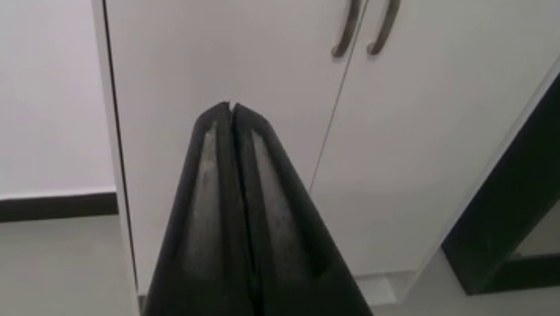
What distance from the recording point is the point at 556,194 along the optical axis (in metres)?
0.939

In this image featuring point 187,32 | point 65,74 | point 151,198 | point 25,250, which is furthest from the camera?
point 25,250

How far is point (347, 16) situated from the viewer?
1.790ft

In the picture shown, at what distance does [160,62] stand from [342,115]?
0.254m

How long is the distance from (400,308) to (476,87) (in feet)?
2.144

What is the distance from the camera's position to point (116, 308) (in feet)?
3.414

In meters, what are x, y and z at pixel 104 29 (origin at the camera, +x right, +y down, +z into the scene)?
(-0.164, -0.121, 0.459)

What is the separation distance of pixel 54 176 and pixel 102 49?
0.668 metres

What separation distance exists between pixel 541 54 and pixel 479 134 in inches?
5.41

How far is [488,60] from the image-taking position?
658mm

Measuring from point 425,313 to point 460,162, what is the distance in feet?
1.669

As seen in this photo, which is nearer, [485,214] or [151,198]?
[151,198]

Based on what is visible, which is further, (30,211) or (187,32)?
(30,211)

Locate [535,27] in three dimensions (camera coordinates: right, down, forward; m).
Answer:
(0.285, -0.149, 0.637)

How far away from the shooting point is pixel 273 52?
1.826 feet

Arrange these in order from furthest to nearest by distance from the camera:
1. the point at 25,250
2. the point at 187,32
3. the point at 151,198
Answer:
the point at 25,250, the point at 151,198, the point at 187,32

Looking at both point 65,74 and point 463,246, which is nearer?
point 65,74

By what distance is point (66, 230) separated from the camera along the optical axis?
112.3 centimetres

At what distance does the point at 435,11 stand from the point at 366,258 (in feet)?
1.751

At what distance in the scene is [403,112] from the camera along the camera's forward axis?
0.693 meters

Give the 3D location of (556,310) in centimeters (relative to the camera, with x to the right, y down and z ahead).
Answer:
(60.1, 33.7, 127.2)

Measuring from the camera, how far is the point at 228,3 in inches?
19.34

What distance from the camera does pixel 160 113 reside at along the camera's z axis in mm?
574
